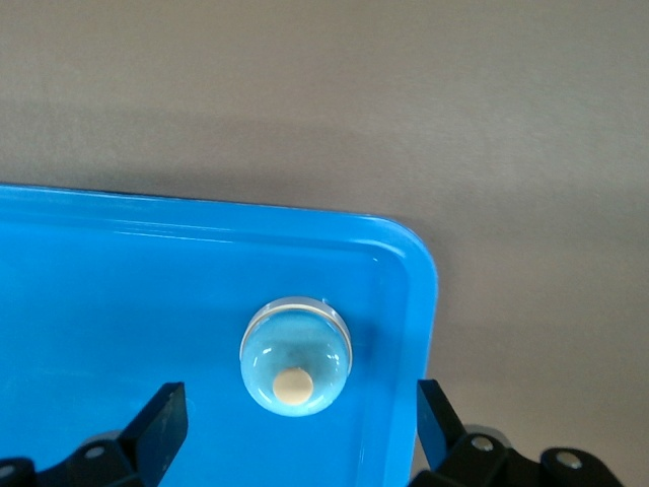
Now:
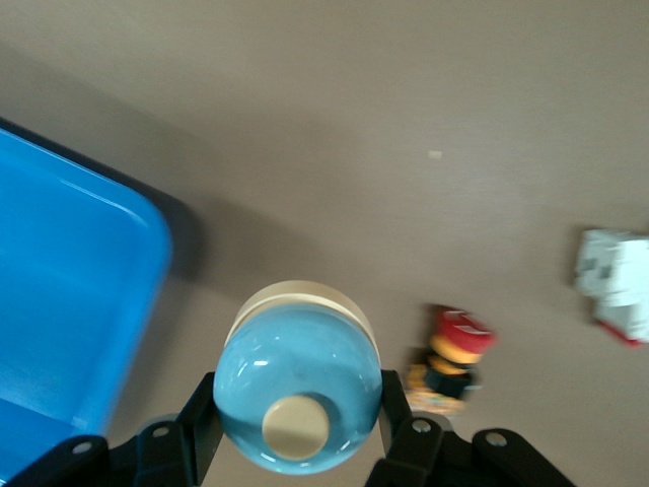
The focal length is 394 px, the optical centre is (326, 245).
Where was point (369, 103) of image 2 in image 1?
[605, 16]
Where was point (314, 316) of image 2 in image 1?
moved
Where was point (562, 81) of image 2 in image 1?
out of view
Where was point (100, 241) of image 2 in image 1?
[327, 300]
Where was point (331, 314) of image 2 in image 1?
moved
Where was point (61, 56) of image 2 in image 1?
[227, 100]
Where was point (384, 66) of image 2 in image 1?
out of view
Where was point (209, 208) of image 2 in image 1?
[443, 213]
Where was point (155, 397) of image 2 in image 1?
hidden
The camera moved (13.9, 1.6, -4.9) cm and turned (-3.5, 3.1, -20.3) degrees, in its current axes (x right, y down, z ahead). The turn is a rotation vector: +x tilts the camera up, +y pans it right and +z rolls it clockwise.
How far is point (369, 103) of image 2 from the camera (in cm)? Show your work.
Match in image 1: (605, 16)
Lens distortion: small
With the camera's turn undone = (605, 16) rotated by (3.5, -3.1, 20.3) degrees = (646, 101)
Shift in x = 646 - 369 = 277 px
Pixels from centre = 646 - 326 = 320 px
Depth = (focal length * move right - pixels from centre * move ahead) / shift = (394 * 13.9 - 320 * (-4.9)) / 277 = (5476.6 - (-1568)) / 277 = 7044.6 / 277 = 25.4 cm
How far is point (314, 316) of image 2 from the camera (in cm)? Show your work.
Match in image 1: it moved, so can't triangulate
Depth by eye: about 13.0 cm
